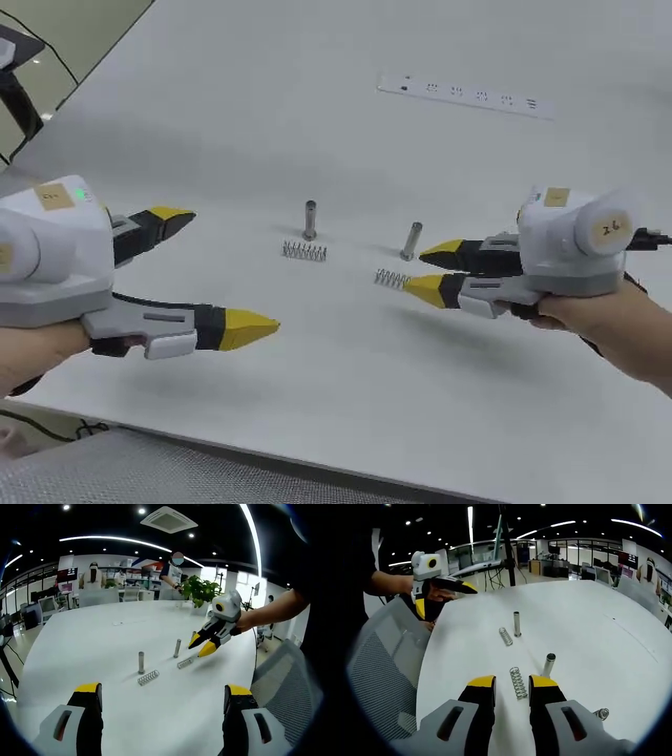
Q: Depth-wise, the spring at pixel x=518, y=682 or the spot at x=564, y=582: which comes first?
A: spring at pixel x=518, y=682
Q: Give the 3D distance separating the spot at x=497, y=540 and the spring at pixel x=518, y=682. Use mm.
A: 516
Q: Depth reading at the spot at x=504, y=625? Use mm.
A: 291
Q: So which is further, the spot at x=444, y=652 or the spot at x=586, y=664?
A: spot at x=444, y=652
